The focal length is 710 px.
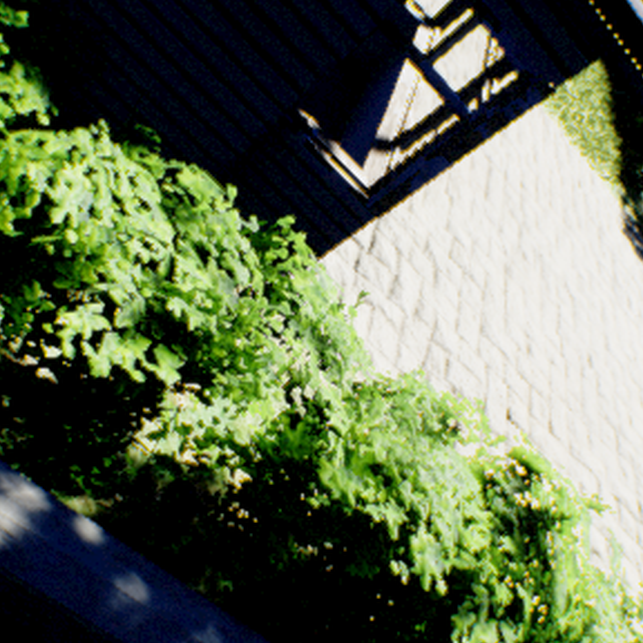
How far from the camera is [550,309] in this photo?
392 inches

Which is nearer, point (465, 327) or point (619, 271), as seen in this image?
point (465, 327)

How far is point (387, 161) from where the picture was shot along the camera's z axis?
239 inches

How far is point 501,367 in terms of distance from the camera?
8147 mm

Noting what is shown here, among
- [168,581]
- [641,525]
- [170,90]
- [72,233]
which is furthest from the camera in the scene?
[641,525]

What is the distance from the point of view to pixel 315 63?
438 centimetres

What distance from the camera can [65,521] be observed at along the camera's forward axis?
2.96m

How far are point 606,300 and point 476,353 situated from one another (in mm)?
4999

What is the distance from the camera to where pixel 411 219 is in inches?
324

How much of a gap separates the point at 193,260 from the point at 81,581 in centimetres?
139

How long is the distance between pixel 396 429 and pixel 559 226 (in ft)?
30.8

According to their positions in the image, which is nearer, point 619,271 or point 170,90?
point 170,90

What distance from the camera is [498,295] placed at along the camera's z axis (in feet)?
29.4

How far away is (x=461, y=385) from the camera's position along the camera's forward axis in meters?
7.35

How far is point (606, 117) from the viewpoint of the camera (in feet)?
59.0

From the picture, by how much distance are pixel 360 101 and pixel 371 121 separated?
4.23 ft

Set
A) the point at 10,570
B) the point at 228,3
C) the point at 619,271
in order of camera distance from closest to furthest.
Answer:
the point at 10,570 → the point at 228,3 → the point at 619,271

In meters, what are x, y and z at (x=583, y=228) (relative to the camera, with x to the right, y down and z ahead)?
(4.65, -1.64, 12.74)

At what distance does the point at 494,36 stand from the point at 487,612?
11.2 ft

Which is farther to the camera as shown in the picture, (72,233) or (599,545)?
(599,545)

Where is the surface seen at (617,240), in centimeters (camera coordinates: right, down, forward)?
(574, -158, 1395)

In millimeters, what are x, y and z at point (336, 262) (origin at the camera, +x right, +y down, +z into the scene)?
(134, -556, 6752)

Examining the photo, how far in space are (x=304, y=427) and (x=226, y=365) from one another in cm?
39
